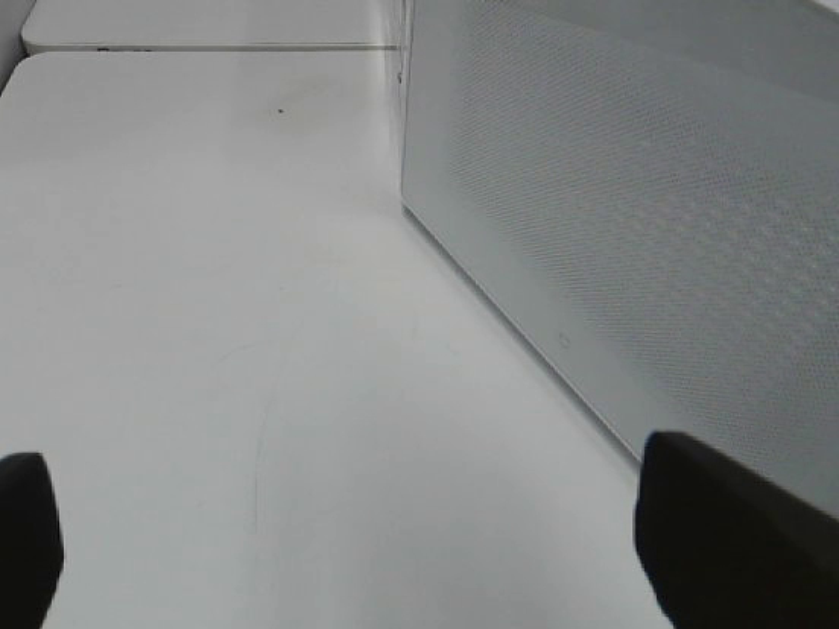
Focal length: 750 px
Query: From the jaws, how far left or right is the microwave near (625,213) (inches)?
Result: 5.0 inches right
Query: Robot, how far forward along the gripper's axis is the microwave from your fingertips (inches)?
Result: roughly 9.2 inches
